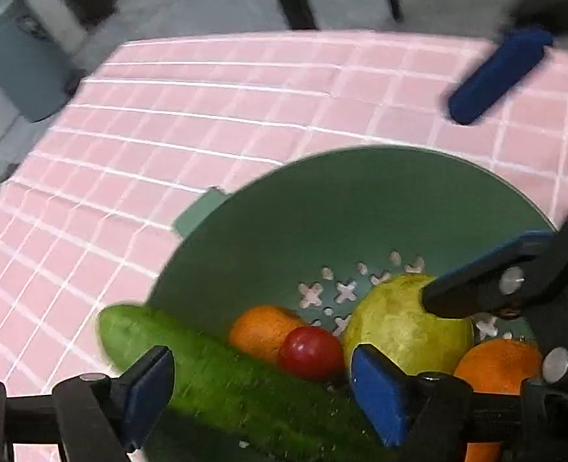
am i right that the yellow-green guava at 402,326 is further from camera than the green colander at 390,189

no

am i right that the surface at 242,224 is further from camera than the red tomato at 311,352

yes

am i right that the surface at 40,88 is further from camera than the cucumber at 247,384

yes

am i right that the surface at 4,420 is further from camera than the surface at 506,126

no

am i right that the surface at 525,106 is further from camera than the surface at 348,329

yes

How far is the surface at 11,376 from where the picture was taken? I need it in cm. Tell me briefly.

Maybe 31.4 cm.

How far is it from the green colander at 390,189 over to the red tomato at 311,352? I need it in cm. Answer in a sentence.

I'd say 8.4 cm.

